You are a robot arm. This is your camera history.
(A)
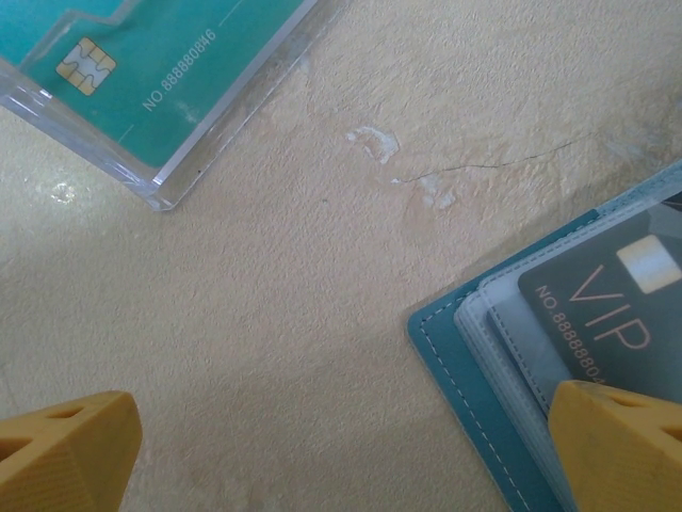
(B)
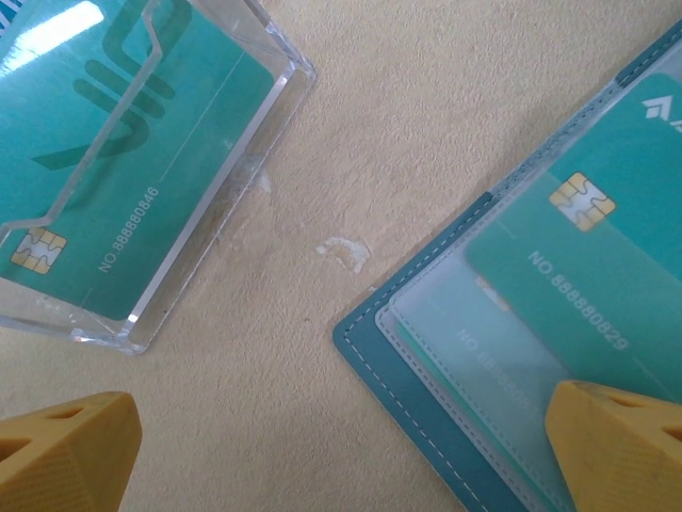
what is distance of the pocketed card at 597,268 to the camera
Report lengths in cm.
9.8

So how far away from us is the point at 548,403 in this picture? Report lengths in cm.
9.8

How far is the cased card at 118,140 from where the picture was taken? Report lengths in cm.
10.8

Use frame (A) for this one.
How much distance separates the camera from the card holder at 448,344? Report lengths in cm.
10.4

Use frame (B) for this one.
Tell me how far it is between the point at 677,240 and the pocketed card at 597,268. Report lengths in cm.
1.8

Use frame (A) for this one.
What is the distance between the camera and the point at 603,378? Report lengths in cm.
9.2

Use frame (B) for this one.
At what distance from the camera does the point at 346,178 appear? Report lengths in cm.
12.4

